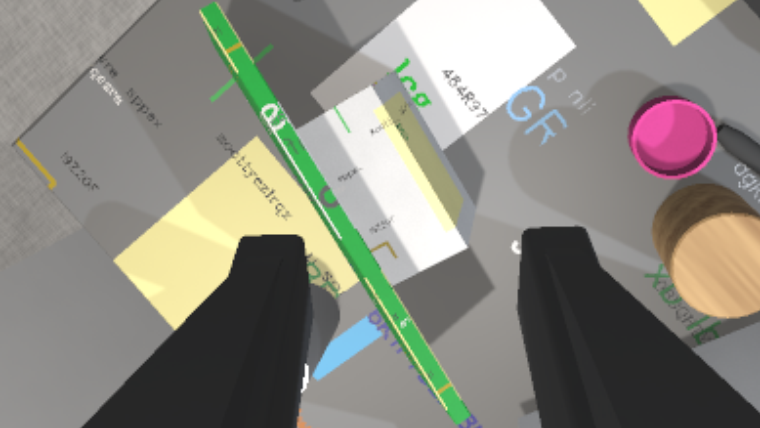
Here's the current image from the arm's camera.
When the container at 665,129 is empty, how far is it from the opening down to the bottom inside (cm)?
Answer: 1
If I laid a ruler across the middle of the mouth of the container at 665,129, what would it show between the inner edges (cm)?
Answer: 3
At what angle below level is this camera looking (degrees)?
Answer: 69
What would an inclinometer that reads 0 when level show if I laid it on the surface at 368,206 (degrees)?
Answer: 0
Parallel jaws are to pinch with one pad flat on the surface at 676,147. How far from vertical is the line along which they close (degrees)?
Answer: 0
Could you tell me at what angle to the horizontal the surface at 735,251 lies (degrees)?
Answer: 0
